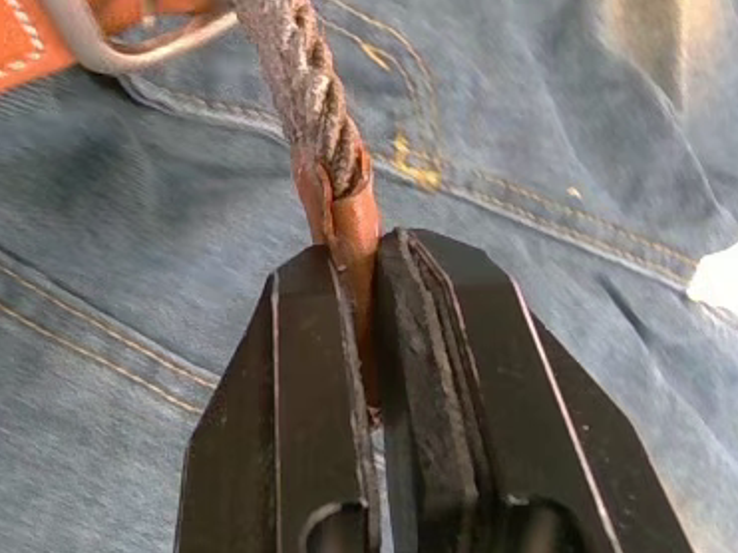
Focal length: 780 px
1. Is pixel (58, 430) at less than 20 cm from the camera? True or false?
true
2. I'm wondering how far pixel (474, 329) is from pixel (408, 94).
15.2 cm
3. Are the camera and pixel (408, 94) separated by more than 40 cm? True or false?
false
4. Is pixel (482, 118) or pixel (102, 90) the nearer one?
pixel (102, 90)
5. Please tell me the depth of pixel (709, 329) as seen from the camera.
29.3 cm
